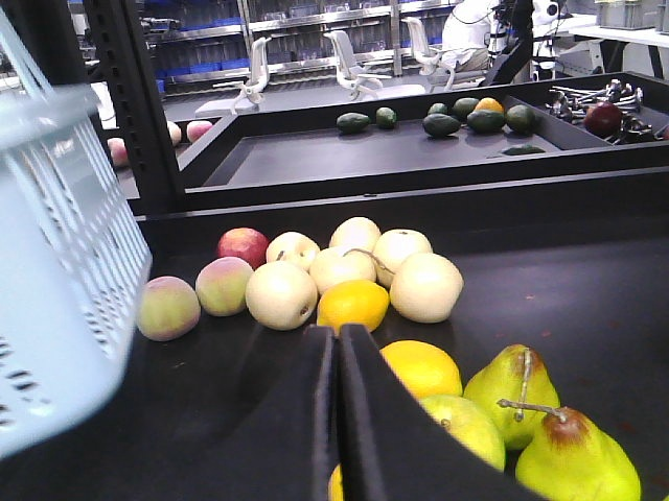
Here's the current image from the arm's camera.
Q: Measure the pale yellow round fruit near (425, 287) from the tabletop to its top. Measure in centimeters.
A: 7.2 centimetres
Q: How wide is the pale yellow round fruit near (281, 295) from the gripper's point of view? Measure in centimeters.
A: 8.5 centimetres
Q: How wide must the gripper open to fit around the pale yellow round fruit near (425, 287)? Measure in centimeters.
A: 7.3 centimetres
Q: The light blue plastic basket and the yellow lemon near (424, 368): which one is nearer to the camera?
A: the light blue plastic basket
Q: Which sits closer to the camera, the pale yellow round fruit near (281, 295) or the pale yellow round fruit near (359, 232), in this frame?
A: the pale yellow round fruit near (281, 295)
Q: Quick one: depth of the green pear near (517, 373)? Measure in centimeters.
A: 39.9 centimetres
